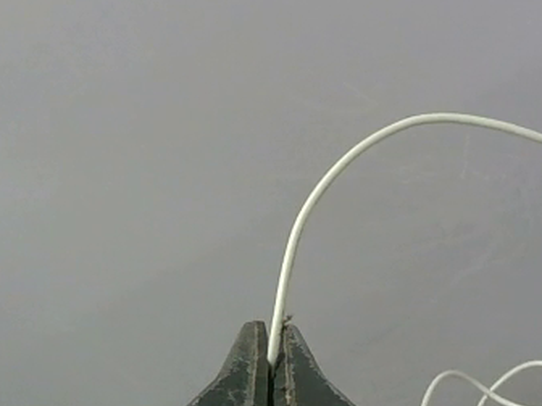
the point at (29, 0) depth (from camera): 0.518 meters
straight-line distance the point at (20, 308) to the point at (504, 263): 0.524 meters
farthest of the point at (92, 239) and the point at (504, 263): the point at (504, 263)
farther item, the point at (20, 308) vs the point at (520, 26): the point at (520, 26)
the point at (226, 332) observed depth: 0.637 meters
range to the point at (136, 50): 0.551 meters
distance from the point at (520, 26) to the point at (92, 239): 0.478 meters
